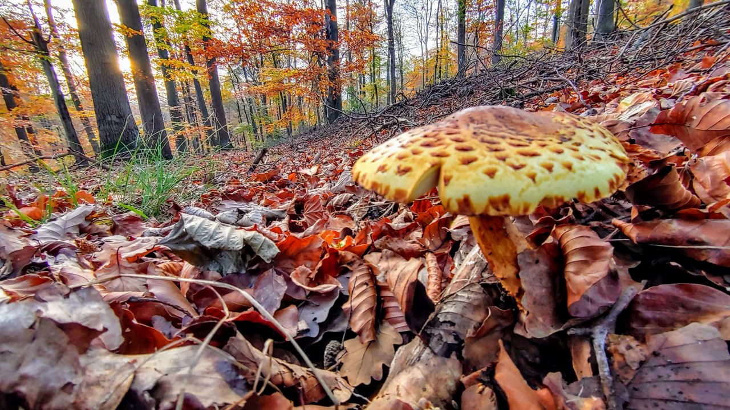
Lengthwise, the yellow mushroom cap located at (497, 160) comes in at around 88 millimetres.
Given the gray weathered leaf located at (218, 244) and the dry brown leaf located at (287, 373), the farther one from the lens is the gray weathered leaf.
